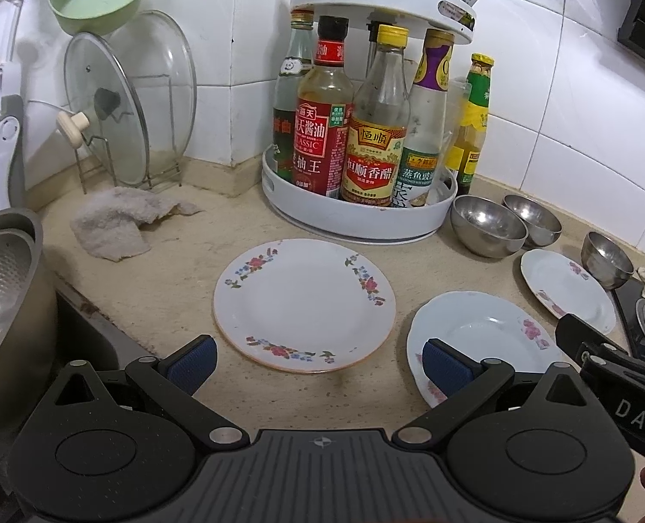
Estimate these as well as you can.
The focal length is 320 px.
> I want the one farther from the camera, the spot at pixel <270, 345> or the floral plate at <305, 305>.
The floral plate at <305, 305>.
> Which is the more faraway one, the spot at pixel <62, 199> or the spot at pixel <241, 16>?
The spot at pixel <62, 199>.
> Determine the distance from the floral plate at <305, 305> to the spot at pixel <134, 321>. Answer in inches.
6.7 inches.
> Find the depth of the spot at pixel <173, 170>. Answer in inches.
18.5 inches.
